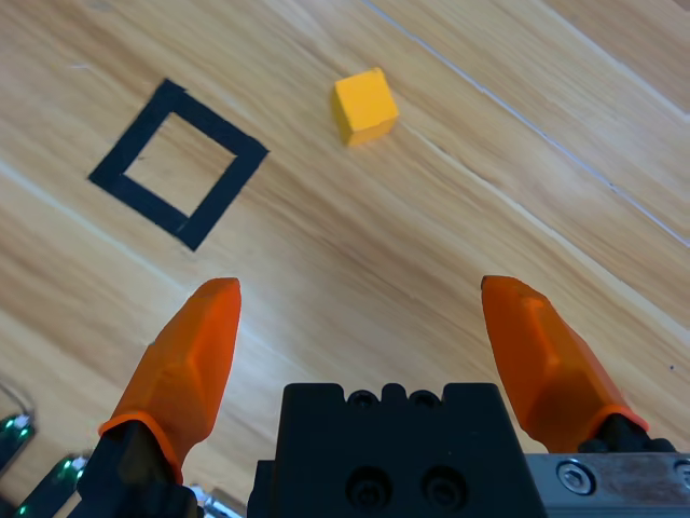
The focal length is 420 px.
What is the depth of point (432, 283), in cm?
35.6
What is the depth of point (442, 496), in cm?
6.7
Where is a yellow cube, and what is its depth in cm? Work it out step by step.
Position in the image: (363, 105)
Opposite edges: (352, 76), (374, 139)
Span in the image = √((374 - 352)² + (139 - 76)²) = 67 px
Actual span ≈ 5.2 cm
Depth = focal length · actual span / span in the image = 420 · 5.2 / 67 = 32.6 cm
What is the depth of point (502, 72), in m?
0.369
